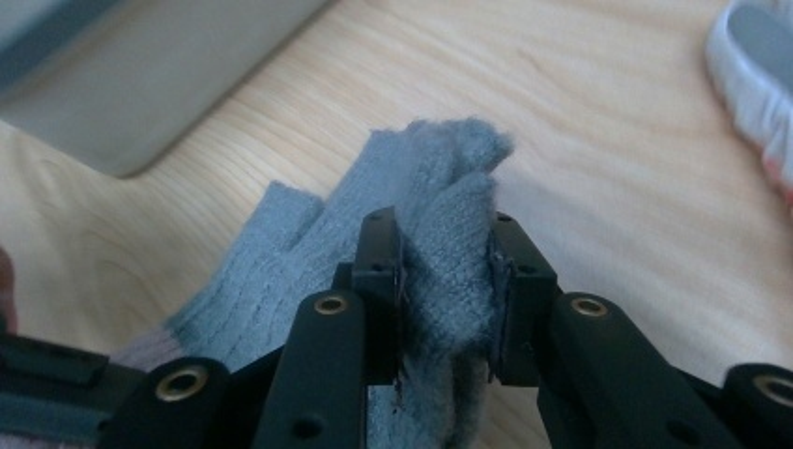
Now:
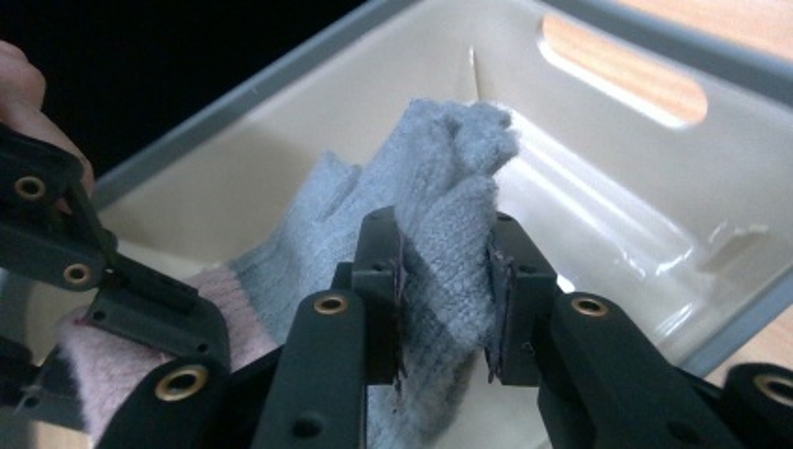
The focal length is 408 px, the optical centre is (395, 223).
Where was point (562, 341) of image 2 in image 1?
on the gripper
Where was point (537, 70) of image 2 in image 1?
out of view
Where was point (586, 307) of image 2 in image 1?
on the gripper
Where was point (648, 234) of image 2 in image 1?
out of view
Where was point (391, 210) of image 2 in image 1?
moved
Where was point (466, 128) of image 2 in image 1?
moved
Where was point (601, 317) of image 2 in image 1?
on the gripper
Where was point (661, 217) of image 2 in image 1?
out of view
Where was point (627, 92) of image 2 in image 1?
out of view
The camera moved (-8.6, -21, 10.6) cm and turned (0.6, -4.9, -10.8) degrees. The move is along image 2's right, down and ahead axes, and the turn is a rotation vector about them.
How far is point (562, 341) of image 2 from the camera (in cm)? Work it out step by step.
Match in image 1: it moves with the camera, so can't triangulate
Estimated depth ≈ 6.5 cm
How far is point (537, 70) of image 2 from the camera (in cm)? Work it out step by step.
Match in image 1: out of view, so can't triangulate
Estimated depth ≈ 20.9 cm
